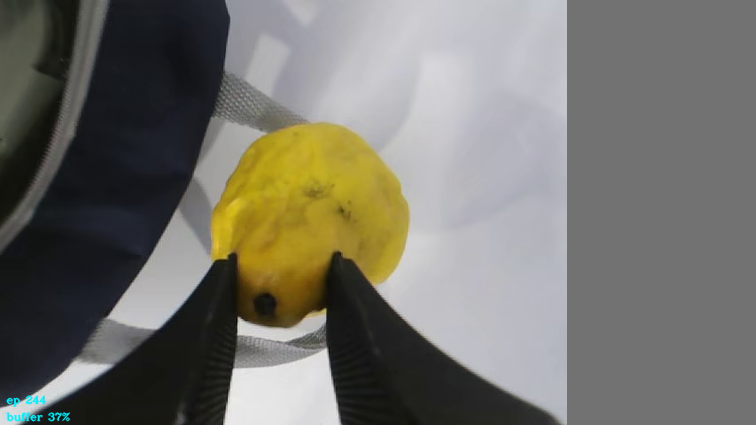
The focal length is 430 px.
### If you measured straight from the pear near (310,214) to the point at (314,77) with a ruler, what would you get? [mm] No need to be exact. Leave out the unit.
133

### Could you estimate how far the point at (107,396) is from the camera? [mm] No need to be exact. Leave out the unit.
62

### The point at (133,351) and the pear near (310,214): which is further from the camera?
pear near (310,214)

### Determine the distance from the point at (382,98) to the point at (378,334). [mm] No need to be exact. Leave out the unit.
179

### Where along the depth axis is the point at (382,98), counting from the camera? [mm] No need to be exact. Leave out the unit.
237

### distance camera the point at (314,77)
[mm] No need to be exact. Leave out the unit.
238

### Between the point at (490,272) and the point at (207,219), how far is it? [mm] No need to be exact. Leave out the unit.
159

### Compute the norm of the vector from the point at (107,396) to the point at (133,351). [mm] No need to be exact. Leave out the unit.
13

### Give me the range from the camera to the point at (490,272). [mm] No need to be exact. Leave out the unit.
241

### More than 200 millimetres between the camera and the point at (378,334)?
no

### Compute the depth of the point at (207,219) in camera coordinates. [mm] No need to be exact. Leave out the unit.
242

